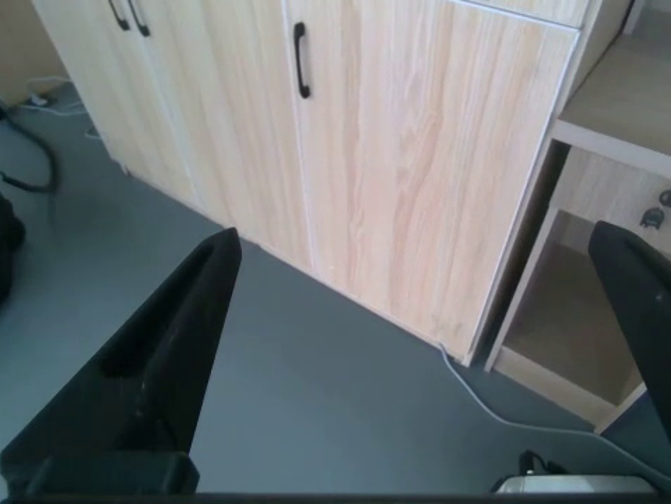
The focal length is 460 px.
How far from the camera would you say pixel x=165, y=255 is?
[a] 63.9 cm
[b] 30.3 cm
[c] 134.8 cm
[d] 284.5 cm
[c]
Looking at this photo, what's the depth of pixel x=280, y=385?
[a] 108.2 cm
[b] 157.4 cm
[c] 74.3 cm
[a]
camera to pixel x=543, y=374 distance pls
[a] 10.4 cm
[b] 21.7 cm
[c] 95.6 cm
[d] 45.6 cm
[c]
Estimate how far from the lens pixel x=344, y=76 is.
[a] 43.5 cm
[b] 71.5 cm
[b]
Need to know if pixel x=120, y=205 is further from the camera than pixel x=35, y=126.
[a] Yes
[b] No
[b]
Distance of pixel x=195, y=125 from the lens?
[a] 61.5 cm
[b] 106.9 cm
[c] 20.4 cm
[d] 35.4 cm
[b]
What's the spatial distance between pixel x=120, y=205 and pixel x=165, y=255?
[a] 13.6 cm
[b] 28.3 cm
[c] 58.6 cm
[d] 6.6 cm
[b]
